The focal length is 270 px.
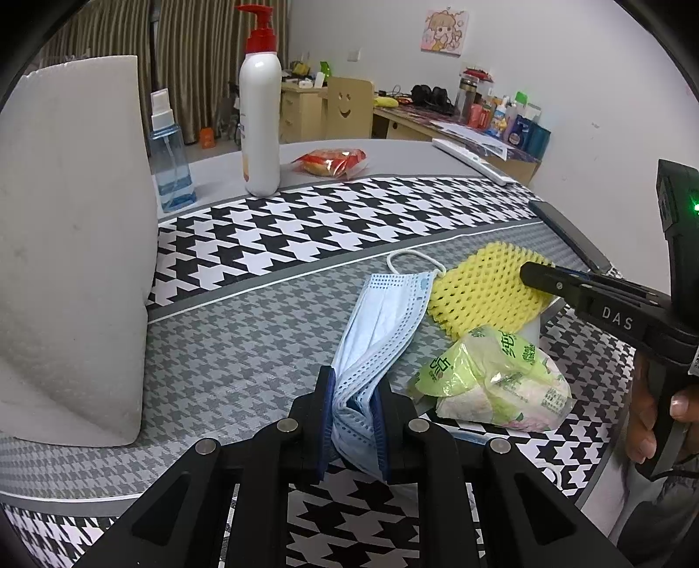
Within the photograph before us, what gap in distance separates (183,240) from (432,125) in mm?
781

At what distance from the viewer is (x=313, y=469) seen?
6.3 centimetres

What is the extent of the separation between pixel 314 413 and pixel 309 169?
0.905 ft

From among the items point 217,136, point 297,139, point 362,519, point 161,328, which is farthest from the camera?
point 217,136

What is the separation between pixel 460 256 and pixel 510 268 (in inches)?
1.89

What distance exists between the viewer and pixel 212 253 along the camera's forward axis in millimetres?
183

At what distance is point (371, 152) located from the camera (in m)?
0.36

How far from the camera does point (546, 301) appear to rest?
0.536 feet

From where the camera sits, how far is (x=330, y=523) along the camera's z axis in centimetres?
8.7

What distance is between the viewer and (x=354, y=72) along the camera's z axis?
59.07 inches

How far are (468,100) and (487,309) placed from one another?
116.5 cm

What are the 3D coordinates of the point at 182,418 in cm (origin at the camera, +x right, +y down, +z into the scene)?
(-8.4, 5.7, 10.6)

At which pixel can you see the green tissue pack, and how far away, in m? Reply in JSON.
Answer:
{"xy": [493, 385], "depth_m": 0.106}

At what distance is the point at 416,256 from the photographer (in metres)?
0.21

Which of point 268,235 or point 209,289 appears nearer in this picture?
point 209,289

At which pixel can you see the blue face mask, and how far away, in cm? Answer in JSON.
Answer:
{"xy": [385, 323], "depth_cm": 13.5}

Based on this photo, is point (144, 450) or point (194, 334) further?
point (194, 334)

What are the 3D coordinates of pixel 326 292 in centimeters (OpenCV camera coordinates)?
(-1.6, -0.7, 17.1)

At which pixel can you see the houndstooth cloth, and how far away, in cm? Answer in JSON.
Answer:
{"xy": [261, 244], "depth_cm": 19.5}

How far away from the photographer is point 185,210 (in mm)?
219
